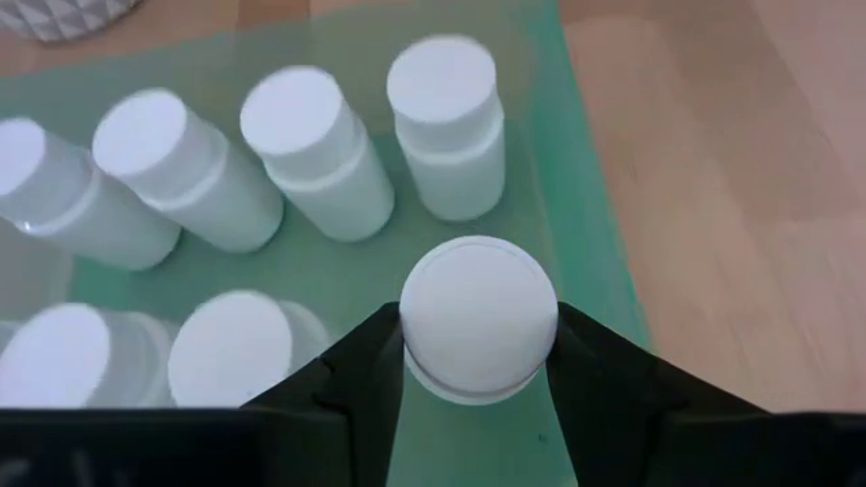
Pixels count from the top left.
If the gripper traveled in a straight line from the camera to each object, which trip would be shorter, the bottle @ (302, 127) or the cap @ (479, 313)?
The cap.

After a quarter turn clockwise, is the cap @ (479, 313) below or above the bottle @ (302, 127)?
Below.

If the bottle @ (302, 127) were packed so it is in the same image column as the cap @ (479, 313), would that mean pushing it left?
No.

